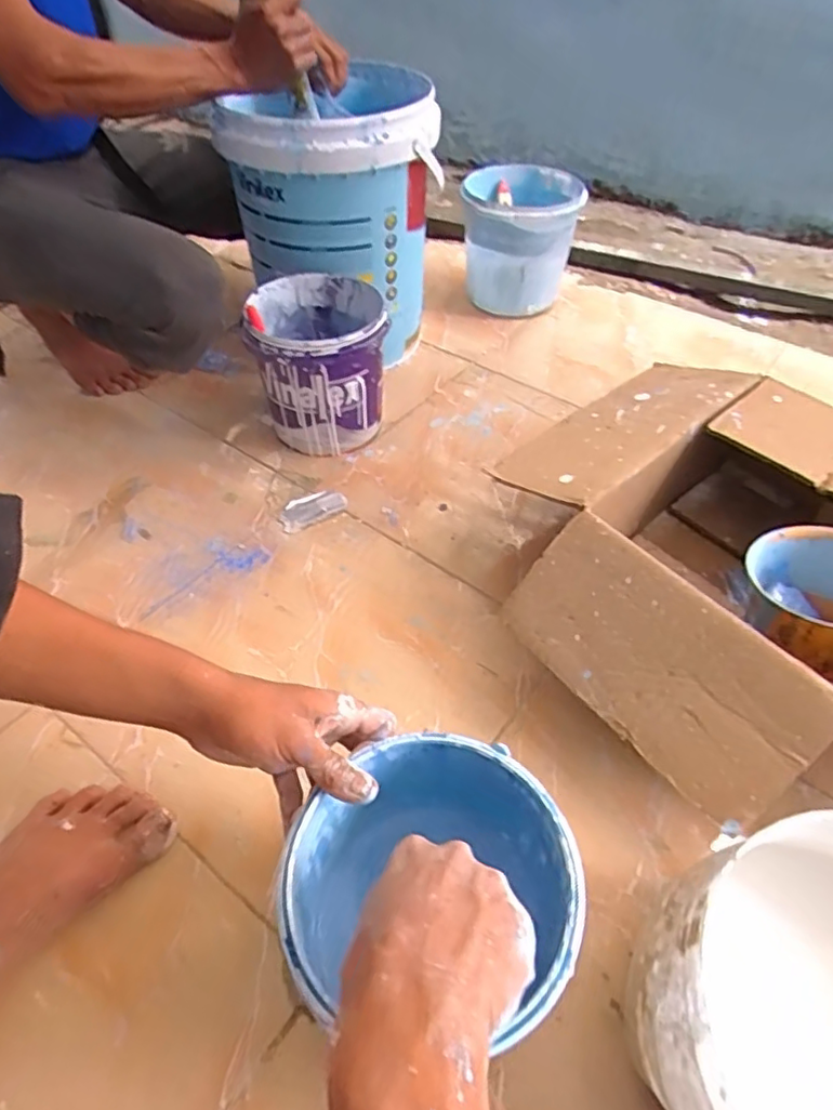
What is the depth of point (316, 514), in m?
0.85
